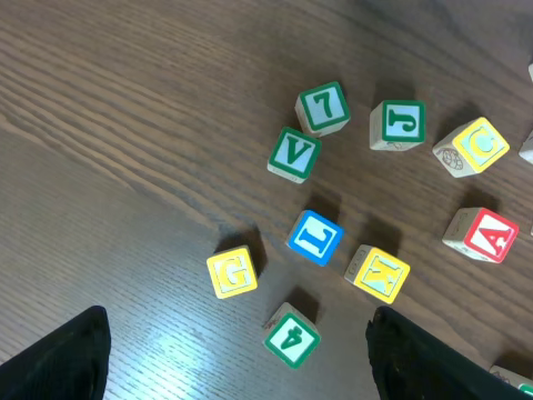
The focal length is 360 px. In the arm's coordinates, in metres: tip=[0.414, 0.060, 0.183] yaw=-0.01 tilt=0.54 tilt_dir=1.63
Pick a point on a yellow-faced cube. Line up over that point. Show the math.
Yellow-faced cube: at (231, 271)
Going straight down, the gripper lands at: (242, 267)
Error right in the image ≈ -0.008 m
Error up in the image ≈ -0.003 m
Image right, in the arm's axes = (cos(yaw), sin(yaw)) = (cos(-0.01), sin(-0.01)) = (1.000, -0.010)
Image up, in the arm's axes = (-sin(yaw), cos(yaw)) = (0.010, 1.000)
Move = error right × image right + error up × image up = -0.008 × (1.000, -0.010) + (-0.003) × (0.010, 1.000) = (-0.008, -0.003) m
New position = tip + move = (0.414, 0.060) + (-0.008, -0.003) = (0.406, 0.057) m
Distance to move = √((-0.008)² + (-0.003)²) = 0.009 m
Lined up before the move (within 0.02 m)? 0.009 < 0.02, so yes
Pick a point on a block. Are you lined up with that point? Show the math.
Block: at (481, 233)
Going straight down, the gripper lands at: (242, 267)
Error right in the image ≈ 0.164 m
Error up in the image ≈ 0.026 m
Image right, in the arm's axes = (cos(yaw), sin(yaw)) = (cos(-0.01), sin(-0.01)) = (1.000, -0.010)
Image up, in the arm's axes = (-sin(yaw), cos(yaw)) = (0.010, 1.000)
Move = error right × image right + error up × image up = 0.164 × (1.000, -0.010) + 0.026 × (0.010, 1.000) = (0.164, 0.024) m
New position = tip + move = (0.414, 0.060) + (0.164, 0.024) = (0.578, 0.084) m
Distance to move = √(0.164² + 0.024²) = 0.166 m
Lined up (within 0.02 m)? 0.166 ≥ 0.02, so no
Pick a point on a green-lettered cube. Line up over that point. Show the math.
Green-lettered cube: at (295, 151)
Going straight down, the gripper lands at: (242, 267)
Error right in the image ≈ 0.037 m
Error up in the image ≈ 0.082 m
Image right, in the arm's axes = (cos(yaw), sin(yaw)) = (cos(-0.01), sin(-0.01)) = (1.000, -0.010)
Image up, in the arm's axes = (-sin(yaw), cos(yaw)) = (0.010, 1.000)
Move = error right × image right + error up × image up = 0.037 × (1.000, -0.010) + 0.082 × (0.010, 1.000) = (0.038, 0.082) m
New position = tip + move = (0.414, 0.060) + (0.038, 0.082) = (0.452, 0.142) m
Distance to move = √(0.038² + 0.082²) = 0.090 m
Lined up before the move (within 0.02 m)? 0.090 ≥ 0.02, so no
